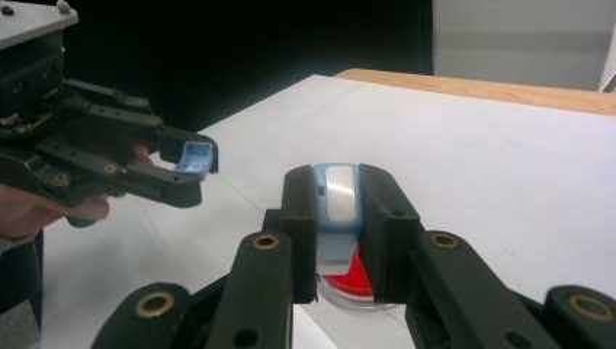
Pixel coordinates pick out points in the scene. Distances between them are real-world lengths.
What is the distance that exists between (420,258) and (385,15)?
4.185ft

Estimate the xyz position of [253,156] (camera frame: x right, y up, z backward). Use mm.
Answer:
(-70, 23, -412)

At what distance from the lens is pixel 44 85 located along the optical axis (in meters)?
0.177

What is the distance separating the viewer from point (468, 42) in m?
1.537

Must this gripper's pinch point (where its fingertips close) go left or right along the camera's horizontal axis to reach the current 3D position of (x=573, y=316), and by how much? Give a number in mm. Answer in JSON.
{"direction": "right", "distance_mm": 36}

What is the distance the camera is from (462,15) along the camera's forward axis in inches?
58.83

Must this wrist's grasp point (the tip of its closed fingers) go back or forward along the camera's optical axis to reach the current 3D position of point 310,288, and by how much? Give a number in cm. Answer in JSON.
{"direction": "back", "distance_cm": 3.6}

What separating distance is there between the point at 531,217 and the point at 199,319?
250mm

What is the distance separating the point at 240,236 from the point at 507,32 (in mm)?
1617

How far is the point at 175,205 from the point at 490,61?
1.735 metres

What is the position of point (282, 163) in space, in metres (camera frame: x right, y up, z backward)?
(-0.030, 0.012, -0.380)

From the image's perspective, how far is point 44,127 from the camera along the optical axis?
0.178 metres

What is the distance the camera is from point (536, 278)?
19.2cm

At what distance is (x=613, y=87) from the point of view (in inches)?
53.01

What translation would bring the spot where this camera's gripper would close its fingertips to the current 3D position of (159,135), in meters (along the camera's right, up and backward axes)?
(-0.103, 0.031, -0.089)

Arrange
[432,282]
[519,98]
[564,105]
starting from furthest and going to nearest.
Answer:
[519,98]
[564,105]
[432,282]

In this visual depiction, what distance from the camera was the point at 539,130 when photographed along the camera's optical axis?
31.1 cm

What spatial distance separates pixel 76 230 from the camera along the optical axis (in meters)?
0.365

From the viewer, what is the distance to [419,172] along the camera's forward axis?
0.997 ft

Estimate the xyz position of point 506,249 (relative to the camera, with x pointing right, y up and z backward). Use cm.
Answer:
(13.5, -5.1, -21.3)

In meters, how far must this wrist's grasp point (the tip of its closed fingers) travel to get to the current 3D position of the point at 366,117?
0.334

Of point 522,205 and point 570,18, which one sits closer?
point 522,205

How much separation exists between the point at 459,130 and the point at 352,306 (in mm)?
238

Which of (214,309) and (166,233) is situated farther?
(166,233)

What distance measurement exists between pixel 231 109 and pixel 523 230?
766 mm

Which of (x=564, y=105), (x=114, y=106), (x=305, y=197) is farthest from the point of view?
(x=564, y=105)

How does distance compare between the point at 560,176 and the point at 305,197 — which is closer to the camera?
the point at 305,197
